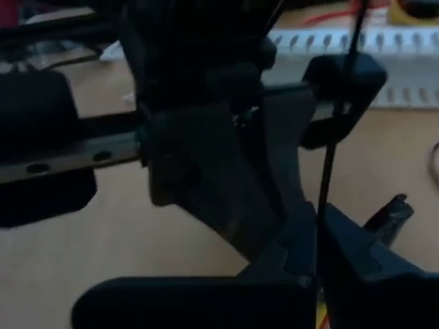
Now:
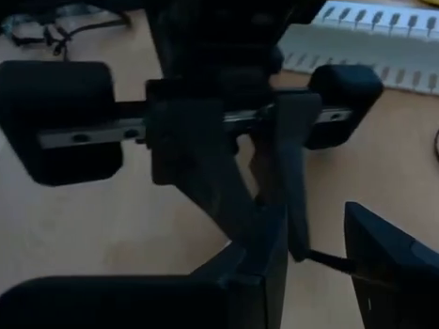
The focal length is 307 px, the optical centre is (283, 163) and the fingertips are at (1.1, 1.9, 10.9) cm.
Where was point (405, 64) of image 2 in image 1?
[397, 82]
